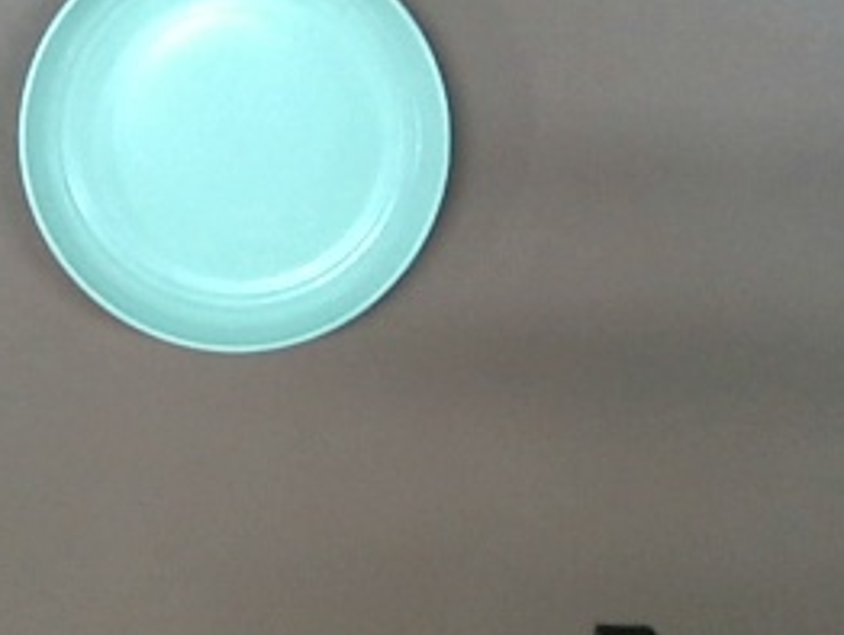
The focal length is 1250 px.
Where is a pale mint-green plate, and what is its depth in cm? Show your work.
Location: (233, 104)
Edges: (20, 136), (449, 136)
Size in pixels = 449 - 20 = 429 px
Physical size ≈ 20.0 cm
Distance = focal length · physical size / size in pixels = 1250 · 20.0 / 429 = 58.3 cm
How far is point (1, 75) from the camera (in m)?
0.597
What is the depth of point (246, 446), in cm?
63.4
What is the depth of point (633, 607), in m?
0.655
